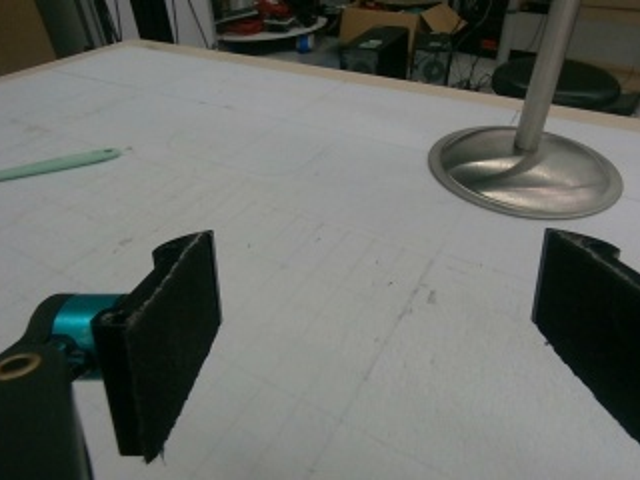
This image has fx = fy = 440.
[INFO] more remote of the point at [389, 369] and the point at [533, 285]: The point at [533, 285]
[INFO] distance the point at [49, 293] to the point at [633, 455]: 12 in
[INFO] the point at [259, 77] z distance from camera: 21 in
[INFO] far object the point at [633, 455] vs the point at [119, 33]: The point at [119, 33]
